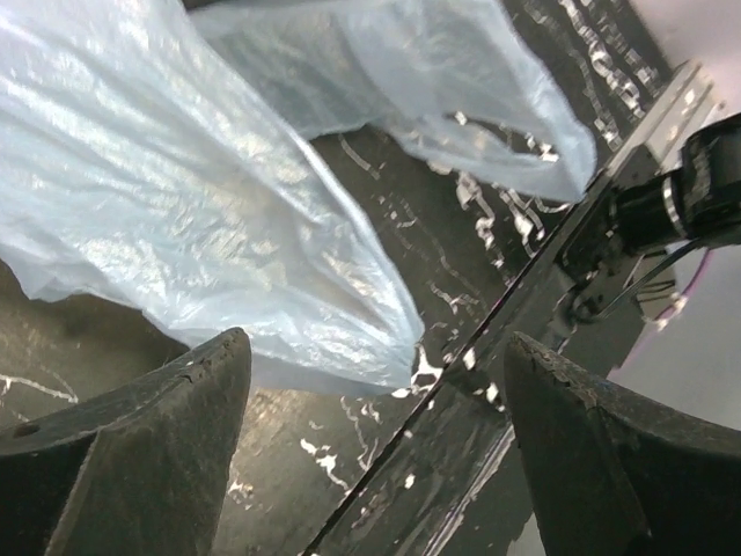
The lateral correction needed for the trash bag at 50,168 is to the left.
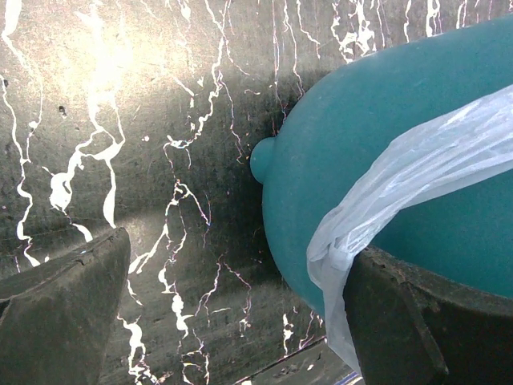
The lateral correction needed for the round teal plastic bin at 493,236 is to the right.
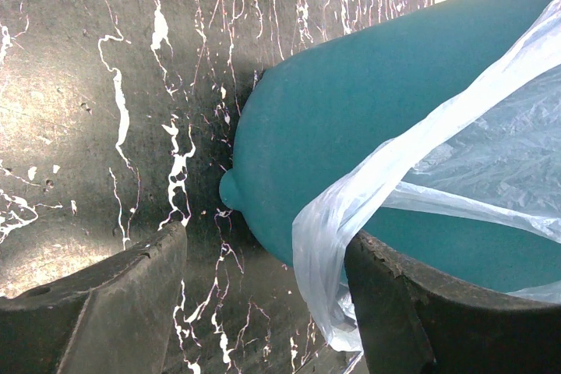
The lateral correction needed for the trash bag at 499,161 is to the right.
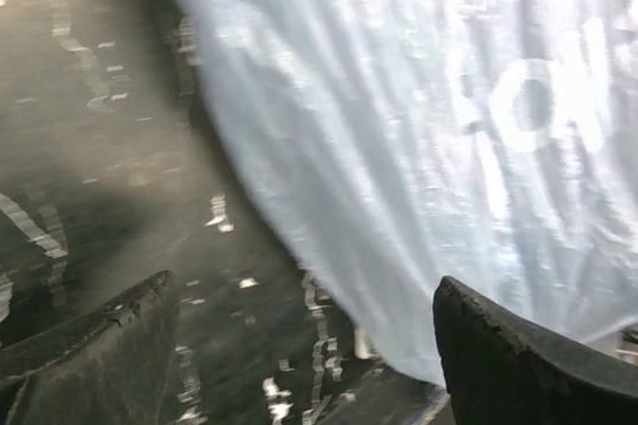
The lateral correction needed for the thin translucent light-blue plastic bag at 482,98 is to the right.
